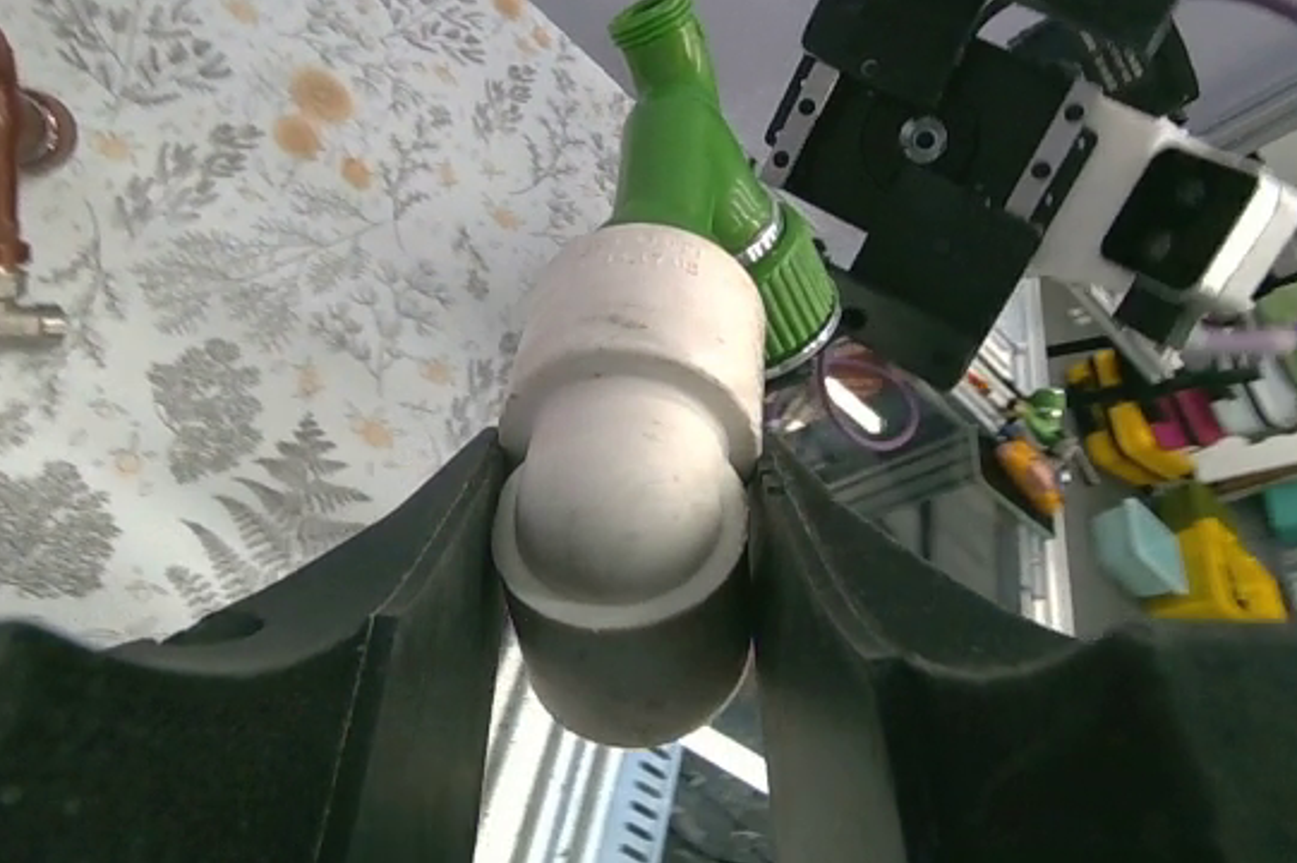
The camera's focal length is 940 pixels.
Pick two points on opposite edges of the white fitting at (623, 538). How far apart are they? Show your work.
Physical size: about 7.1 cm
Edges: (611, 745), (643, 226)
Size in the image = sqrt((643 - 611)^2 + (745 - 226)^2) = 520 px
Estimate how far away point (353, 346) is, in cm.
50.9
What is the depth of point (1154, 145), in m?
0.292
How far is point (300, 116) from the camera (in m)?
0.553
